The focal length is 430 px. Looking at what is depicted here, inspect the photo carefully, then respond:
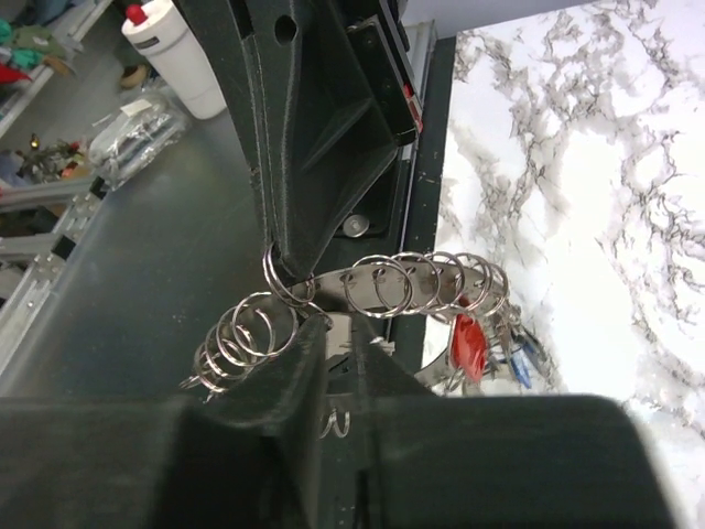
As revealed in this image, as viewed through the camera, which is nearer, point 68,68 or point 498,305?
point 498,305

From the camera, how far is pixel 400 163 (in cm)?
50.2

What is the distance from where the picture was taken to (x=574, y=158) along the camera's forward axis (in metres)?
0.427

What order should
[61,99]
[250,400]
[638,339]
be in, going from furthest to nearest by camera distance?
[61,99]
[638,339]
[250,400]

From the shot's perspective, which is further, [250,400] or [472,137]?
[472,137]

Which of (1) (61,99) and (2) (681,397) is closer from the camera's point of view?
(2) (681,397)

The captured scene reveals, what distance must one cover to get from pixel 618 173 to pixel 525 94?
0.156 m

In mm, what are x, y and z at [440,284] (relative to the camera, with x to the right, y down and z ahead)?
(30, 6, 154)

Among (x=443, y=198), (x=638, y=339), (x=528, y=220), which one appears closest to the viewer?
(x=638, y=339)

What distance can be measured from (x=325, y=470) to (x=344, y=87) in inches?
11.69

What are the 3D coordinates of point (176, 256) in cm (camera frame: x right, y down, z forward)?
(-22.9, -1.4, 55.3)

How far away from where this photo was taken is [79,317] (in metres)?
0.556

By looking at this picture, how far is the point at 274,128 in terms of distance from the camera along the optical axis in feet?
0.467

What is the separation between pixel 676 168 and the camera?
1.256 ft

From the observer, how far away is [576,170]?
0.418 meters

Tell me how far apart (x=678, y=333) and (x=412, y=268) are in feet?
0.898

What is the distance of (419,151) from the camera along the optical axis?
1.672ft

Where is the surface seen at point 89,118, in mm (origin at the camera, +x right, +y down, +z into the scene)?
(-1438, -803, 2315)

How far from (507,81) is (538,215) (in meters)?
0.209

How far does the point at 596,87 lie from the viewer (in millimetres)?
466

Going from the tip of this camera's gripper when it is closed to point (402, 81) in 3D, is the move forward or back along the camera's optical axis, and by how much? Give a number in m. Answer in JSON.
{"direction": "forward", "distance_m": 0.025}

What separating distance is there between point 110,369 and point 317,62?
1.523 feet

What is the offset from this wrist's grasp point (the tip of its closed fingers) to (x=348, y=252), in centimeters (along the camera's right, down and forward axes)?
(-0.1, -3.4, 30.8)

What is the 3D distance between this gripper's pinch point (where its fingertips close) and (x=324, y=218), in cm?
3.8

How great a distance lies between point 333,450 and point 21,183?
82.51 inches

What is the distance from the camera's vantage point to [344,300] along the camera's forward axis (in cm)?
15.2

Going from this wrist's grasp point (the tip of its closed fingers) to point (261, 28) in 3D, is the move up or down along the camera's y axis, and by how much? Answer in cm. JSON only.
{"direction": "up", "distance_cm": 9.9}
